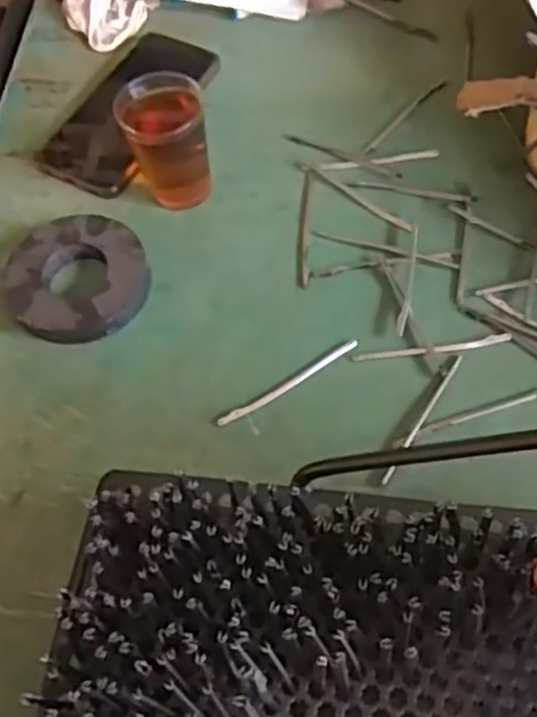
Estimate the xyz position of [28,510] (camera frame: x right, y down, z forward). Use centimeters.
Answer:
(-14.4, 9.2, 47.7)

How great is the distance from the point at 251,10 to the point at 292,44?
0.184 feet

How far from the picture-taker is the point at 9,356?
525 millimetres

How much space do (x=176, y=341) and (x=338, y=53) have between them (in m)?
0.299

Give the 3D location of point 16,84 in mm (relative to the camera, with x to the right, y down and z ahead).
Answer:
(-208, -228, 658)

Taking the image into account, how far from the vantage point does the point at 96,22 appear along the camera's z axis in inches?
26.76

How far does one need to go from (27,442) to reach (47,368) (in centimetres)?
5.2

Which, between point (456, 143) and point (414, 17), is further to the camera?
point (414, 17)

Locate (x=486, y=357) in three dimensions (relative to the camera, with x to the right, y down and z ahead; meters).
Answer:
(0.142, 0.000, 0.487)

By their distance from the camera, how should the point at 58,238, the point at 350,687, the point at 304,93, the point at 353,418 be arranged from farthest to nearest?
1. the point at 304,93
2. the point at 58,238
3. the point at 353,418
4. the point at 350,687

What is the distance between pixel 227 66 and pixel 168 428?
12.98 inches

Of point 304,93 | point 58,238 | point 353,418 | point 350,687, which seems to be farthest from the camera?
point 304,93

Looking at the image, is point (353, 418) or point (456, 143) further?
point (456, 143)

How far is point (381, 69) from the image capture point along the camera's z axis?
0.627m

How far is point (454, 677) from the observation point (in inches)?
12.72

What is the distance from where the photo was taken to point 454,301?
1.676 ft

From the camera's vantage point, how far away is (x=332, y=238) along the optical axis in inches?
21.72

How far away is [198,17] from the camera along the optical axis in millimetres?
676

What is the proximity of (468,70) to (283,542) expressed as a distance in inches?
18.34

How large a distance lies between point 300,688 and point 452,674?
6.6 centimetres

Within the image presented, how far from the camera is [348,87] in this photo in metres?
0.620

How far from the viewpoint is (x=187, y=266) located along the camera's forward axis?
55.4 cm
